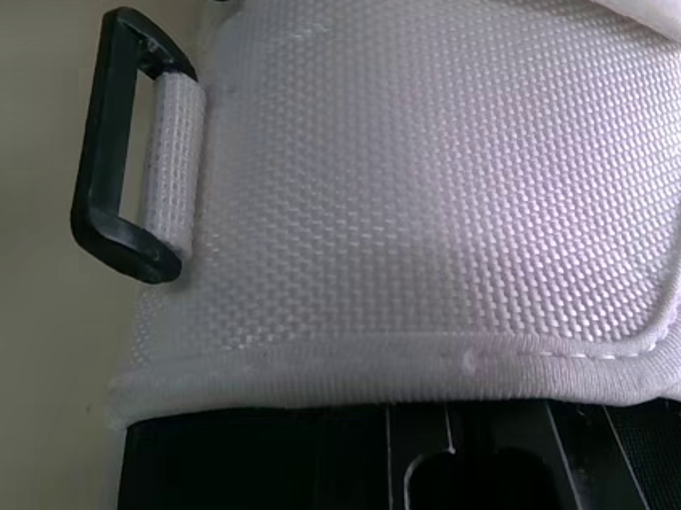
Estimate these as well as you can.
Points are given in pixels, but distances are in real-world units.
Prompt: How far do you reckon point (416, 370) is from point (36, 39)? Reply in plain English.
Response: Close to 113 mm.

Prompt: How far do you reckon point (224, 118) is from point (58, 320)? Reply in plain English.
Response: Close to 42 mm.

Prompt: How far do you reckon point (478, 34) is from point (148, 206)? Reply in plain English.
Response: Close to 47 mm.

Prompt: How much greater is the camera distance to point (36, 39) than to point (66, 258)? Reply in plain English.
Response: 28 mm, approximately.

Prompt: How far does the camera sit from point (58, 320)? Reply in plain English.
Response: 99 mm, roughly.

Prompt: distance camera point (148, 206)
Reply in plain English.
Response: Point (148, 206) sits about 77 mm away.

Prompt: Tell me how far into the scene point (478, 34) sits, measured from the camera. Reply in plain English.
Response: Somewhere near 82 mm.

